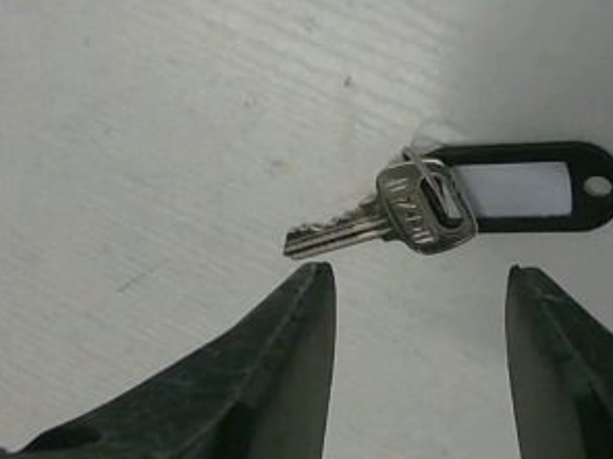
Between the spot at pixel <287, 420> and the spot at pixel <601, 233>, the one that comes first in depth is the spot at pixel <287, 420>.
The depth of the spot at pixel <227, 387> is 9.1 cm.
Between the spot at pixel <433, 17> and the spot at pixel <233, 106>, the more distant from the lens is the spot at pixel <233, 106>.
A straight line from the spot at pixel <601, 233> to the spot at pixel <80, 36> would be 13.6 cm long.
